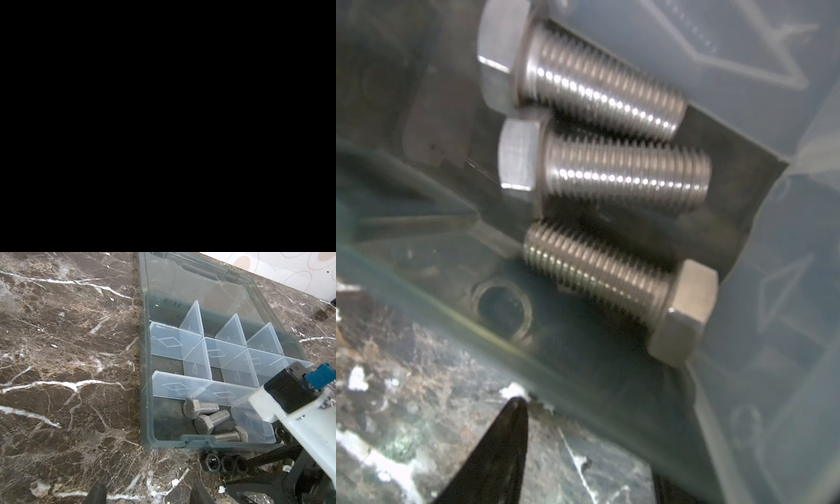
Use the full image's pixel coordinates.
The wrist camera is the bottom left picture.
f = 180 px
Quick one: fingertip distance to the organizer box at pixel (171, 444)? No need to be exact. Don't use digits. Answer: nine centimetres
